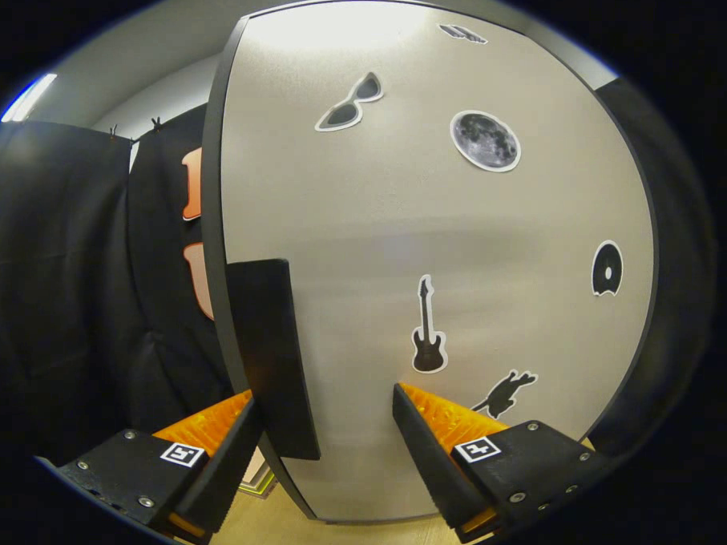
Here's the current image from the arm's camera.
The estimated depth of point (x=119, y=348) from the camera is sixty-one centimetres.
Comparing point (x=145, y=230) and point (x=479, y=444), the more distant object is point (x=145, y=230).
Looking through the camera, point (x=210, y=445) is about seven centimetres away.
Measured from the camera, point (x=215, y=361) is eighty-two centimetres away.
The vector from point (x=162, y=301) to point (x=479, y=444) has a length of one hundred five centimetres.
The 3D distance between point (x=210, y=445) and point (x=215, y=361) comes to ninety-five centimetres.
